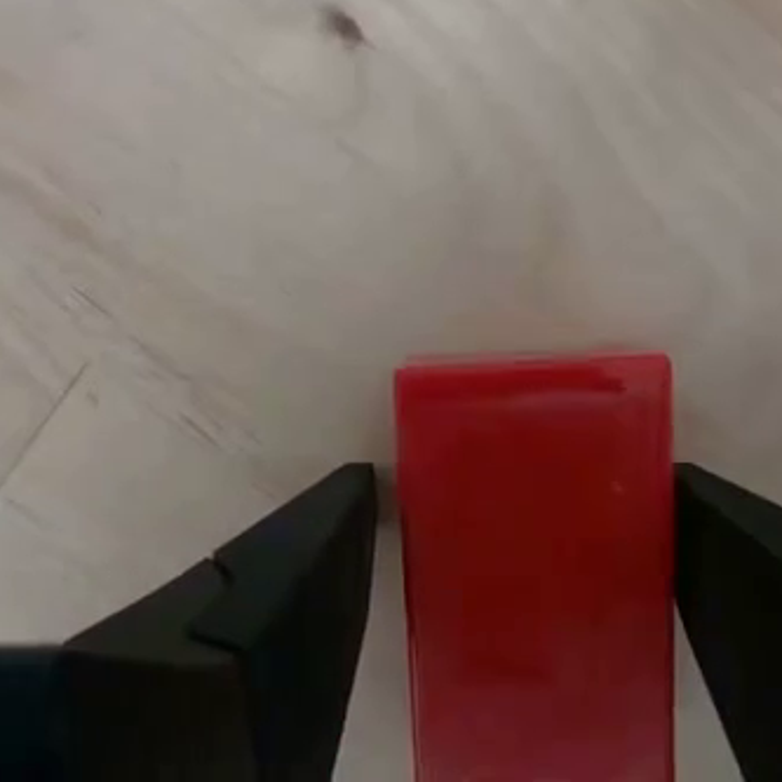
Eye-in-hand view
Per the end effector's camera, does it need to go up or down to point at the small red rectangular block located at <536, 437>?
up

